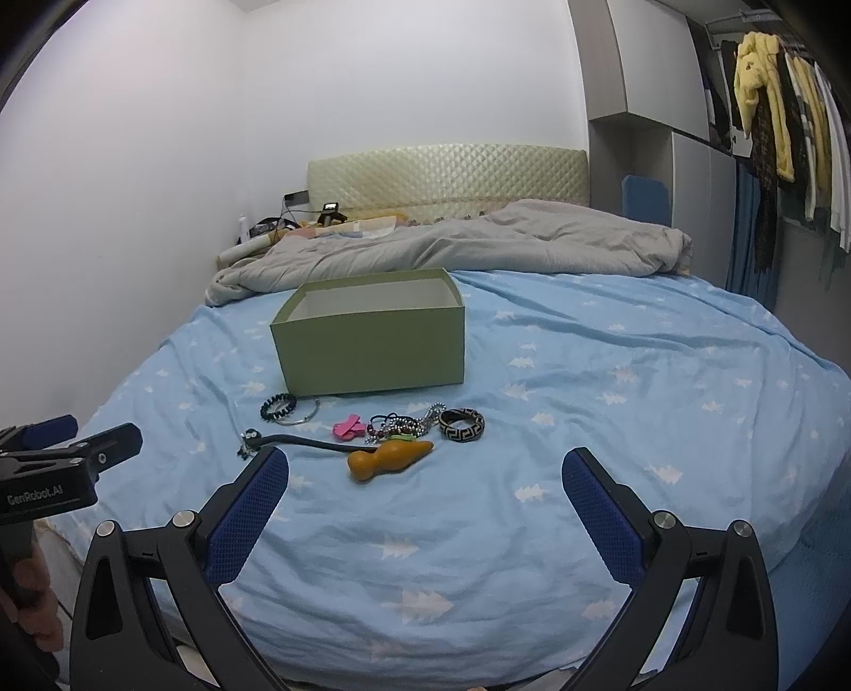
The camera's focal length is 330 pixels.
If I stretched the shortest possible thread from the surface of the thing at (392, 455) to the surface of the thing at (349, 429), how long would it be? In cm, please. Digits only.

5.0

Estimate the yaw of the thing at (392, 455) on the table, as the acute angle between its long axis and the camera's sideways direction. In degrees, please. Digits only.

26

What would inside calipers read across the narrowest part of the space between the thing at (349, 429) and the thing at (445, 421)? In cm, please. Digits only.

8.0

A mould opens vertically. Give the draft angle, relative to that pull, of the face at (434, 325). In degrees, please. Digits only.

2

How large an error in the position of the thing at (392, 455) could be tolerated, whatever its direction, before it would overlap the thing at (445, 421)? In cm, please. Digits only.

2.1

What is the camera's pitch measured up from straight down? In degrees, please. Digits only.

63

